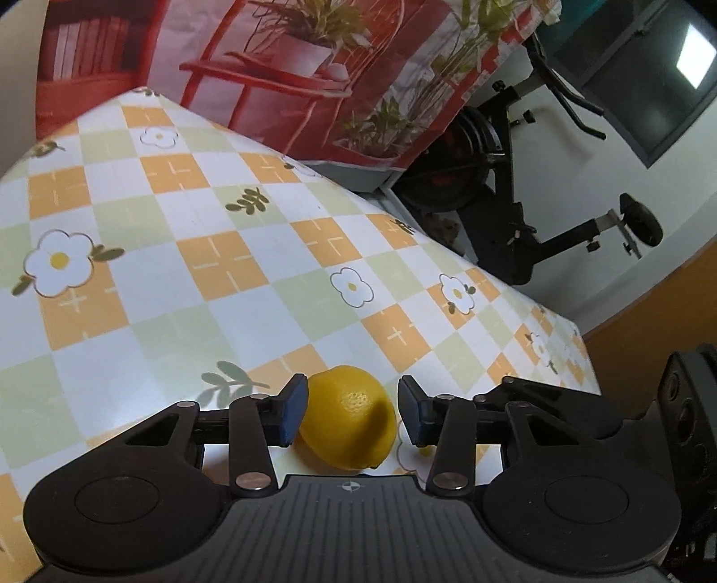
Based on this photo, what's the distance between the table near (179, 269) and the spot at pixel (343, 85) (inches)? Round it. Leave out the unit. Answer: 29
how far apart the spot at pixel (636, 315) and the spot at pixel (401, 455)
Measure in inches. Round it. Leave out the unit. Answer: 34
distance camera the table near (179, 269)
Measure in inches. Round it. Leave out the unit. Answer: 8
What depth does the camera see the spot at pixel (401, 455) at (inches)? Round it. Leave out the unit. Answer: 9
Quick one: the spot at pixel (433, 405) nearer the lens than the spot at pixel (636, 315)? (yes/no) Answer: yes
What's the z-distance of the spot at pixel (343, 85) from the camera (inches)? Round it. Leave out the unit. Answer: 28
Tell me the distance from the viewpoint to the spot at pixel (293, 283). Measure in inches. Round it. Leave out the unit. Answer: 10
